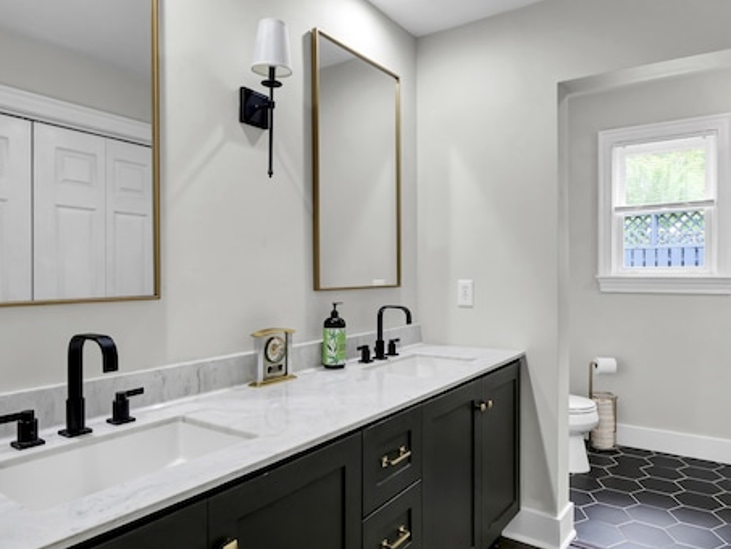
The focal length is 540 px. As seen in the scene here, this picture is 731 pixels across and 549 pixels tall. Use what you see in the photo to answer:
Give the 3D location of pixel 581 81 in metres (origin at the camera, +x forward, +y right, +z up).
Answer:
(2.33, 0.95, 0.84)

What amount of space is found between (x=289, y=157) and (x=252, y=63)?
1.16 feet

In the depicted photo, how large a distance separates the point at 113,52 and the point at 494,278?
1.76 metres

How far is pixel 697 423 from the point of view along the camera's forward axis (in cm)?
327

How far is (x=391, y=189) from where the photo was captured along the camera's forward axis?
8.34ft

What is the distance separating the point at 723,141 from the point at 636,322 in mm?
1207

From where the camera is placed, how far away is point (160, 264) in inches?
61.4

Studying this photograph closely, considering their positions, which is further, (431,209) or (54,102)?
(431,209)

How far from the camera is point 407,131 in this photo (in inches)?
105

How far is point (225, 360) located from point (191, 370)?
12cm

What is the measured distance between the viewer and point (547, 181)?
2.35 metres

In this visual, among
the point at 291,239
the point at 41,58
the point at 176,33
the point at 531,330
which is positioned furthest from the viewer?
the point at 531,330

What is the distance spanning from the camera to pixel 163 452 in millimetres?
1389

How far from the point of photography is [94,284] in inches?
55.1

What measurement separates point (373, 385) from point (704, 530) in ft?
6.04

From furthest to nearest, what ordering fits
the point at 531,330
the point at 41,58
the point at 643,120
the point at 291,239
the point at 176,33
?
the point at 643,120 → the point at 531,330 → the point at 291,239 → the point at 176,33 → the point at 41,58

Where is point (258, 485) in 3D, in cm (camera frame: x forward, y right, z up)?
(106, -21, -42)

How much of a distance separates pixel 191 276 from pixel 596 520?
2.19 metres

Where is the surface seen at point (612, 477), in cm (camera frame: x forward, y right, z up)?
(302, 143, -117)

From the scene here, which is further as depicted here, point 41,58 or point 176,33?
point 176,33

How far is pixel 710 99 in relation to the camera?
10.5 ft

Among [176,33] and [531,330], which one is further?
[531,330]

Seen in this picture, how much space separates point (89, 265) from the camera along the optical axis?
1389 mm
